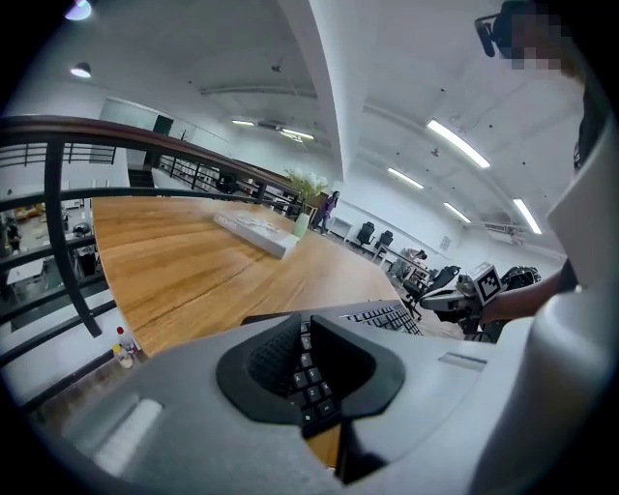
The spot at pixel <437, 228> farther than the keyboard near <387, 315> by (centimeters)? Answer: 444.3
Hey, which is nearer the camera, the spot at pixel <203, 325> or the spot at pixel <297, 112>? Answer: spot at pixel <203, 325>
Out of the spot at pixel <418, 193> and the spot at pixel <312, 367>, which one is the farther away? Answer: spot at pixel <418, 193>
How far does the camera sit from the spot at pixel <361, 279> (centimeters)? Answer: 56.9
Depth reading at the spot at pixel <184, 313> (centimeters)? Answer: 14.9
